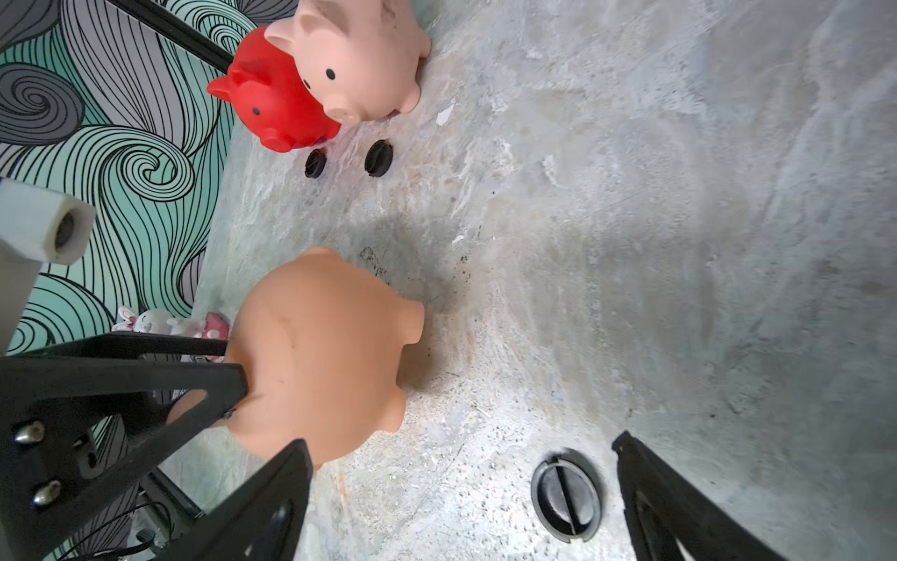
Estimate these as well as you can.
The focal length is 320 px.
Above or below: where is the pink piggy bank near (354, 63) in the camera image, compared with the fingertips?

above

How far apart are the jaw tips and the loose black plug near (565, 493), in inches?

4.2

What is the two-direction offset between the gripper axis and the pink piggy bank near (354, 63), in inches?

3.3 left; 4.6 up

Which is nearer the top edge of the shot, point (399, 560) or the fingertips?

the fingertips

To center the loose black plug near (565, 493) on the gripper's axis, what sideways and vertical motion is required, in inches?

2.2 right; 3.2 down

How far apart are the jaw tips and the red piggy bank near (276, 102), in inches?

14.1

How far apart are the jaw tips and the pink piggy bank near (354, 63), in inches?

10.6

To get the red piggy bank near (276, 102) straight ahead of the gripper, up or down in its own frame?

up

